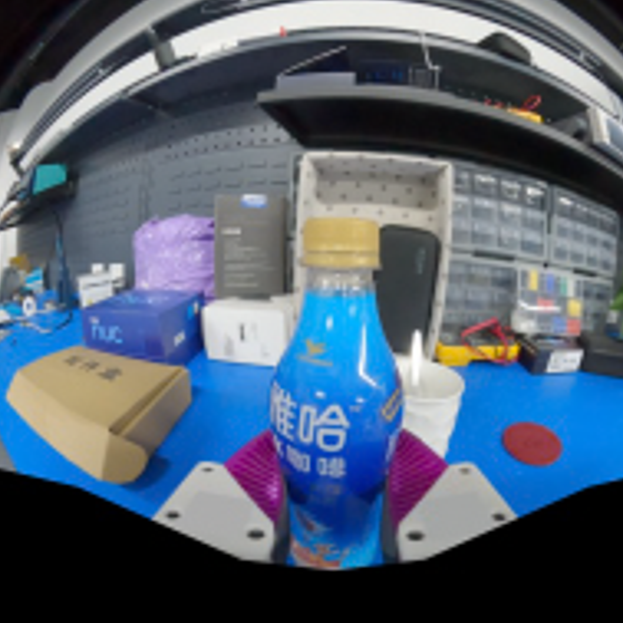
**Which is farther out, the surface at column 532, row 295 or the surface at column 298, row 443?**
the surface at column 532, row 295

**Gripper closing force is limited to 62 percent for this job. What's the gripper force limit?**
62 percent

**Is the blue plastic bottle located at column 337, row 403 at less than 4 cm from the camera?**
nope

**Which sits closer to the camera, the surface at column 420, row 100 or the white cup located at column 430, row 400, in this frame?**
the white cup located at column 430, row 400

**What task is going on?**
A gripper is holding a blue drink bottle above a blue work surface.

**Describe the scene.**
A gripper with magenta ribbed fingers holds a bottle with a gold cap over a blue workbench. Around it are several boxes, a white cup, a purple bag-like item and a red disc. Behind them are a dark pegboard wall, shelves and clear-fronted storage drawers.

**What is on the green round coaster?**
The round coaster is red, and nothing is on it.

**Is the gap between the camera and the surface at column 446, row 459 smaller than 50 cm?**
yep

